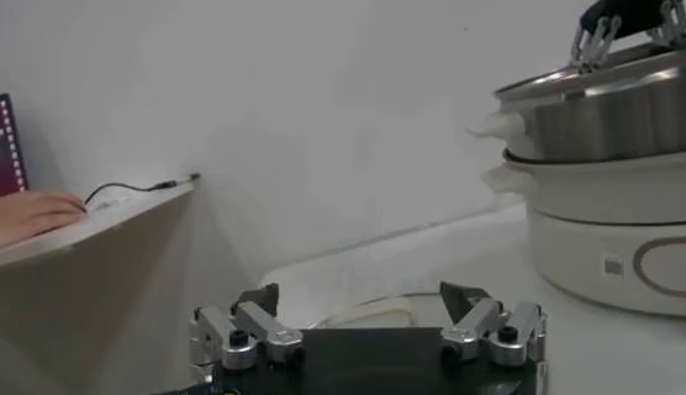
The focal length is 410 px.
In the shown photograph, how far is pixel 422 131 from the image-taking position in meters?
0.73

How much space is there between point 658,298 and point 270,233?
0.61m

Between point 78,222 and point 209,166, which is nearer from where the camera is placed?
point 78,222

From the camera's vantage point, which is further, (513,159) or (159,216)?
(159,216)

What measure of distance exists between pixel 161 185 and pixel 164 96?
0.17 meters

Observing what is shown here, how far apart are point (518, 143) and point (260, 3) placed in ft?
1.70

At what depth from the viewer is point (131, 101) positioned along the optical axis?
0.76 m

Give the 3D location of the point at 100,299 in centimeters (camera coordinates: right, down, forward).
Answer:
(-52.1, 21.8, 86.0)

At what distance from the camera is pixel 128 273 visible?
2.758 ft

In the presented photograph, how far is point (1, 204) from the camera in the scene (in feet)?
1.73

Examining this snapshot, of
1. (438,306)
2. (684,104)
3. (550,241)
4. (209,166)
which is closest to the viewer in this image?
(684,104)

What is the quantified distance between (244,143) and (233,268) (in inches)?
9.98

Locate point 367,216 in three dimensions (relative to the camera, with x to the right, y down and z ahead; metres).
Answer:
(0.045, 0.036, 0.773)

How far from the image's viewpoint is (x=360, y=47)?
0.71 metres

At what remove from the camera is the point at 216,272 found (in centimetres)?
82.4

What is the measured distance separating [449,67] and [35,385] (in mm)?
1136

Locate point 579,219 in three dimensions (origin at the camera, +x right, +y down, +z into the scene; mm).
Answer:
(217, 20, 372)

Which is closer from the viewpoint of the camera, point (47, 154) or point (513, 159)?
point (513, 159)

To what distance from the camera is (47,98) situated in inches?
30.50

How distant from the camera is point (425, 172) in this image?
74.6 cm

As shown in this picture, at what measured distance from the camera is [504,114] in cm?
41.7

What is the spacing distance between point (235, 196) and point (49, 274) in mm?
456

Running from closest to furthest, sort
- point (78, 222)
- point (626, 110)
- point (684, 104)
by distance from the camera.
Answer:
point (684, 104) < point (626, 110) < point (78, 222)
